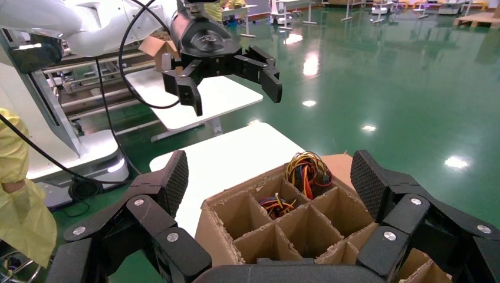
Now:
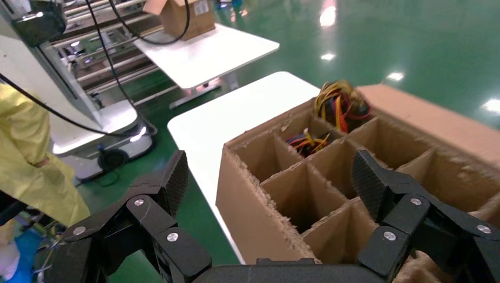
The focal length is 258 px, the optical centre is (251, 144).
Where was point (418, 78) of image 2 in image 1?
[385, 135]
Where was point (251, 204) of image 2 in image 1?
[224, 259]
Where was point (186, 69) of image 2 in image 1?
[173, 111]
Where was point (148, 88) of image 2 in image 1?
[131, 118]
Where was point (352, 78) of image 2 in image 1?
[327, 130]
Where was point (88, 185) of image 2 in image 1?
[54, 214]
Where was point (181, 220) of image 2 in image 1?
hidden
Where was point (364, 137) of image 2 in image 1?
[325, 203]
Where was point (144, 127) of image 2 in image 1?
[122, 159]
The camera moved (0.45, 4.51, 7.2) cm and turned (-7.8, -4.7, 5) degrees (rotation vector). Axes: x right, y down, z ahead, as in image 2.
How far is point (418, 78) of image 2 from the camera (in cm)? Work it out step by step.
Same point in image 1: (385, 135)
Lens distortion: small
Without the rotation = (385, 135) rotated by (7.8, 4.7, -5) degrees = (413, 85)
Parallax in y = 85 − 78 = 7 px, too small to triangulate
Depth ≈ 204.0 cm
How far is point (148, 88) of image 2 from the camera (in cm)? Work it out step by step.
Same point in image 1: (131, 118)
Lens distortion: small
Without the rotation = (131, 118) rotated by (7.8, 4.7, -5) degrees = (150, 93)
Parallax in y = 93 − 88 = 5 px, too small to triangulate
Depth ≈ 282.2 cm
